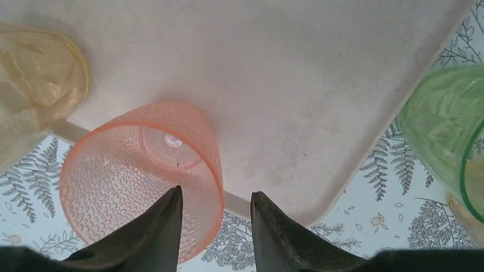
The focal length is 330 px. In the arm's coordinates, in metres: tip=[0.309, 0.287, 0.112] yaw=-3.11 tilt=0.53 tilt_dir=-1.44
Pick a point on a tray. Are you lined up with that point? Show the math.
Tray: at (285, 73)
Where the gripper would land: (226, 137)
Offset right in the picture ≈ 0.039 m
Offset up in the picture ≈ 0.046 m
Picture right, in the arm's axes = (cos(yaw), sin(yaw)) = (cos(-3.11), sin(-3.11)) = (-1.000, -0.032)
Picture up, in the arm's axes = (-sin(yaw), cos(yaw)) = (0.032, -1.000)
Move = offset right * picture right + offset up * picture up = 0.039 * (-1.000, -0.032) + 0.046 * (0.032, -1.000) = (-0.038, -0.047) m
Target = tip + move = (0.309, 0.287) + (-0.038, -0.047) = (0.271, 0.240) m
Length of the move = sqrt((-0.038)^2 + (-0.047)^2) = 0.060 m
Lined up (within 0.02 m)? 0.060 >= 0.02, so no
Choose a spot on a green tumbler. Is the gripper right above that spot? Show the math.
Green tumbler: at (442, 123)
Where the gripper would land: (226, 137)
Offset right in the picture ≈ 0.117 m
Offset up in the picture ≈ 0.026 m
Picture right, in the arm's axes = (cos(yaw), sin(yaw)) = (cos(-3.11), sin(-3.11)) = (-1.000, -0.032)
Picture up, in the arm's axes = (-sin(yaw), cos(yaw)) = (0.032, -1.000)
Move = offset right * picture right + offset up * picture up = 0.117 * (-1.000, -0.032) + 0.026 * (0.032, -1.000) = (-0.116, -0.030) m
Target = tip + move = (0.309, 0.287) + (-0.116, -0.030) = (0.193, 0.257) m
Length of the move = sqrt((-0.116)^2 + (-0.030)^2) = 0.120 m
Lined up (within 0.02 m)? 0.120 >= 0.02, so no
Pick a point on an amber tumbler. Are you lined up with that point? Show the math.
Amber tumbler: at (12, 82)
Where the gripper would land: (226, 137)
Offset right in the picture ≈ -0.086 m
Offset up in the picture ≈ 0.051 m
Picture right, in the arm's axes = (cos(yaw), sin(yaw)) = (cos(-3.11), sin(-3.11)) = (-1.000, -0.032)
Picture up, in the arm's axes = (-sin(yaw), cos(yaw)) = (0.032, -1.000)
Move = offset right * picture right + offset up * picture up = -0.086 * (-1.000, -0.032) + 0.051 * (0.032, -1.000) = (0.088, -0.048) m
Target = tip + move = (0.309, 0.287) + (0.088, -0.048) = (0.397, 0.239) m
Length of the move = sqrt(0.088^2 + (-0.048)^2) = 0.100 m
Lined up (within 0.02 m)? 0.100 >= 0.02, so no
